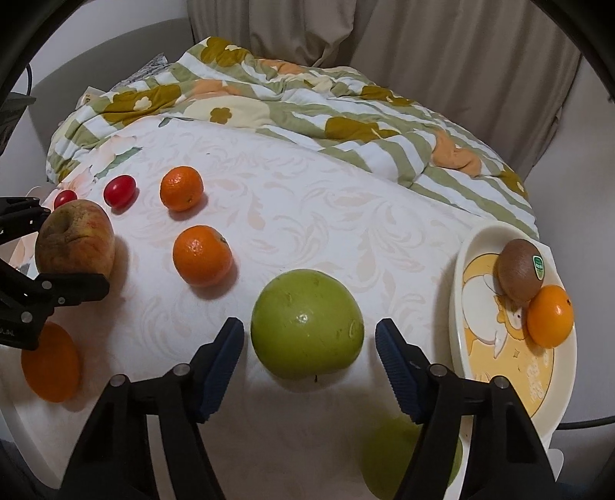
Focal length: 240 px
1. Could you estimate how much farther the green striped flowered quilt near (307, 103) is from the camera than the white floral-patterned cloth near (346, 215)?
436 millimetres
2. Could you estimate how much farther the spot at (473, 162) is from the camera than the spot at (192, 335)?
457 millimetres
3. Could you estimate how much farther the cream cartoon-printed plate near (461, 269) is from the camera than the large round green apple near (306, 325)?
39 millimetres
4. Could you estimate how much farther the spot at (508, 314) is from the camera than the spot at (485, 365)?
23 millimetres
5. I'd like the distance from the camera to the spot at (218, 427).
100 millimetres
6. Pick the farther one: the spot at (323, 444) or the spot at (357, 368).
The spot at (357, 368)
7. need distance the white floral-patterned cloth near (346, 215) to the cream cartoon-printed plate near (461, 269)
96 millimetres
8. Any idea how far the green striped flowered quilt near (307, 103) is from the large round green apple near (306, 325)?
744 millimetres
